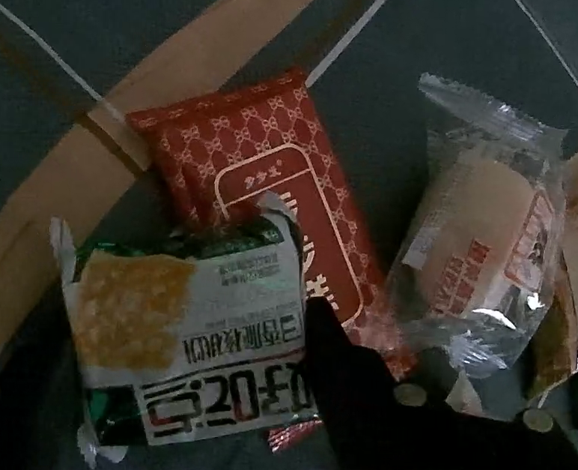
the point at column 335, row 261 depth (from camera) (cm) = 14
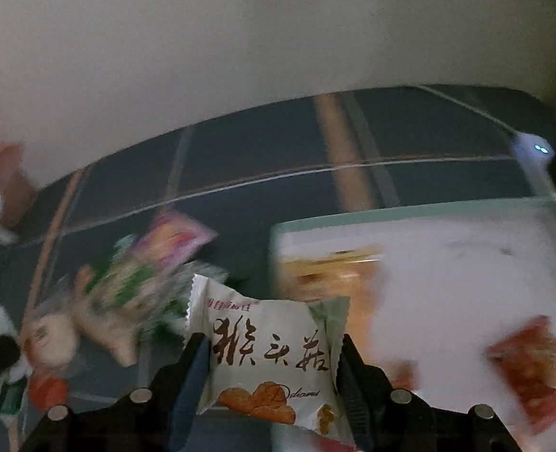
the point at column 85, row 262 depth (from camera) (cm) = 31
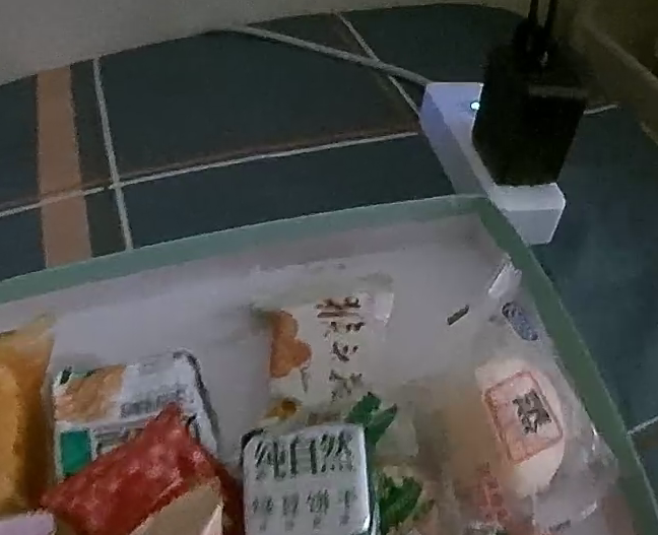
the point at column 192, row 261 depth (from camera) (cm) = 28
